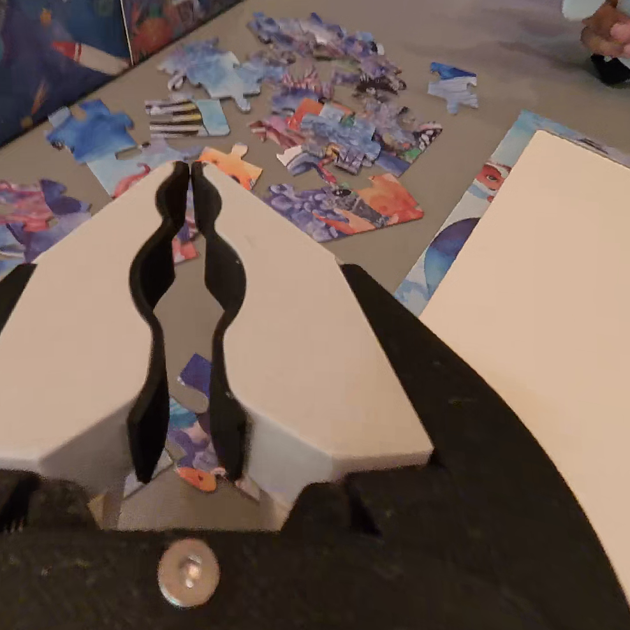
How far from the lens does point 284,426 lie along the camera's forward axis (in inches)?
2.84

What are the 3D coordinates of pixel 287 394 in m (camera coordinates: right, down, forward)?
(-0.005, 0.010, 0.077)

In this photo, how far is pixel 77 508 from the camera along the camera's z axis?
5.8 cm

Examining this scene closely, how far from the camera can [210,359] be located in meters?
0.203

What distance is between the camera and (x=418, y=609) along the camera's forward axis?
0.057 metres

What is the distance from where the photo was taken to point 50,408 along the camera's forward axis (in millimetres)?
67

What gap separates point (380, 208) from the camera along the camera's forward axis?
279 millimetres

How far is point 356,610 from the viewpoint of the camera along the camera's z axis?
0.182 feet

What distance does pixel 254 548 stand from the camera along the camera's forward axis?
2.24 inches

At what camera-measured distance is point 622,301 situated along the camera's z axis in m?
0.290
